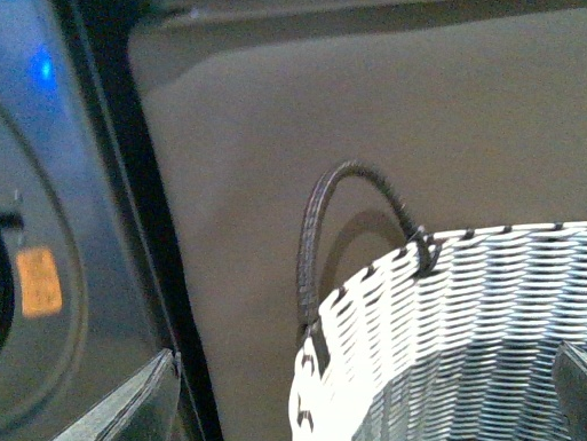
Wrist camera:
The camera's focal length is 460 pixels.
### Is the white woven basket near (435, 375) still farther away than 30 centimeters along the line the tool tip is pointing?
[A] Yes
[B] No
B

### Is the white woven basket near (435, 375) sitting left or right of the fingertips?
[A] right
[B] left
A

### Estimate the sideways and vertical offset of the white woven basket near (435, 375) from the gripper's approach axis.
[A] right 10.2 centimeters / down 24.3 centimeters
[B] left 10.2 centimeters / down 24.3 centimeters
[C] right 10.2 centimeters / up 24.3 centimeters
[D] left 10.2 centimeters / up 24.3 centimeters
A

